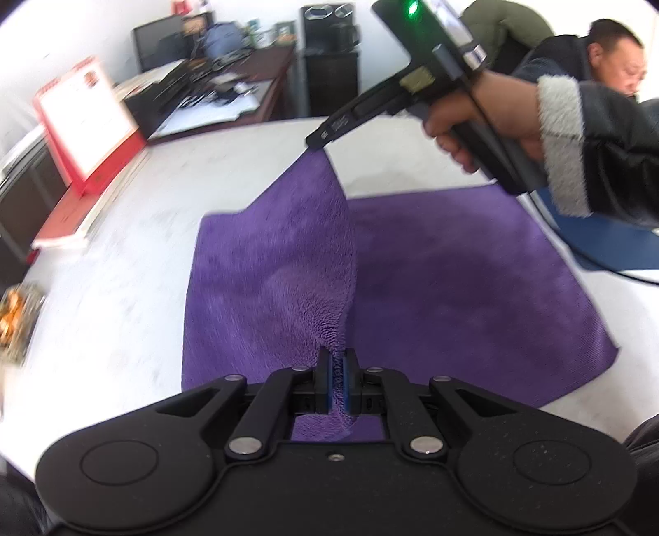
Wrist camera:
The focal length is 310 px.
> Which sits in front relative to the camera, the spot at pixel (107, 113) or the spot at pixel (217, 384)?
the spot at pixel (217, 384)
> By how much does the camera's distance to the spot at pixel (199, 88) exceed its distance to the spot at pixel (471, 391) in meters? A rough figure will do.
around 0.74 meters
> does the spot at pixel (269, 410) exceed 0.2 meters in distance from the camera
no
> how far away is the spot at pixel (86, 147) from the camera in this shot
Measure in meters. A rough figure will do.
around 0.35 meters
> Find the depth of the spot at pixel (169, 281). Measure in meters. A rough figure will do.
around 0.31 meters
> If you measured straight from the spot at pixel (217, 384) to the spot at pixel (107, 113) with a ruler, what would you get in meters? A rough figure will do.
around 0.58 meters
